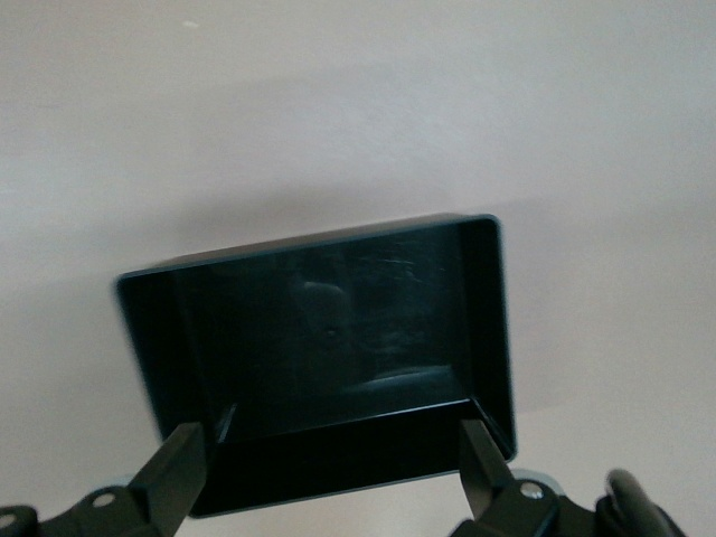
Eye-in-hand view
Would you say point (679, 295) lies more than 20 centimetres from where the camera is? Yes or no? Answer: yes
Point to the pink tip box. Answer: I don't see the pink tip box anywhere in the frame.
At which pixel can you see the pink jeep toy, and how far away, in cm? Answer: I can't see the pink jeep toy here.
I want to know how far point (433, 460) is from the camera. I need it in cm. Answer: Somewhere near 40.1 centimetres.
